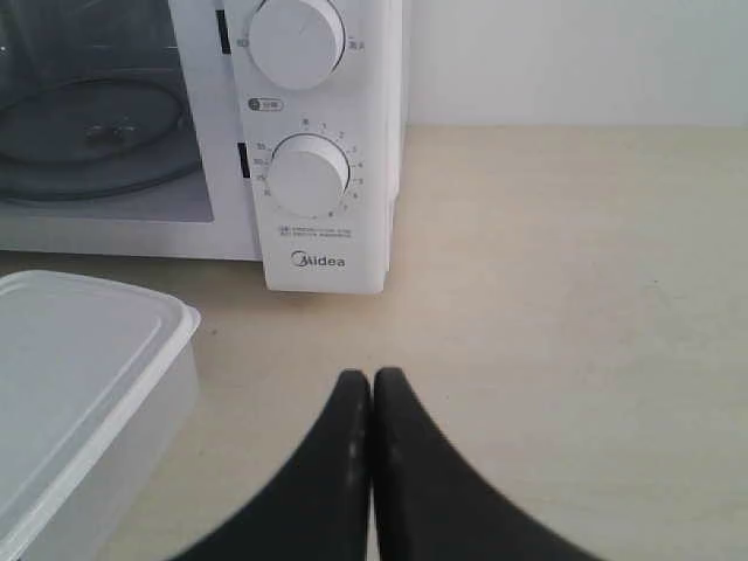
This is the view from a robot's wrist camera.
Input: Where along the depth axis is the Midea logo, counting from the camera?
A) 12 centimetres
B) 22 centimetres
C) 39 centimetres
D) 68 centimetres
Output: C) 39 centimetres
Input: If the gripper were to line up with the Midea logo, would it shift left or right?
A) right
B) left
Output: B) left
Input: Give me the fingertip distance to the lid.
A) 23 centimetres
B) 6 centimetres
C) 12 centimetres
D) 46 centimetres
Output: A) 23 centimetres
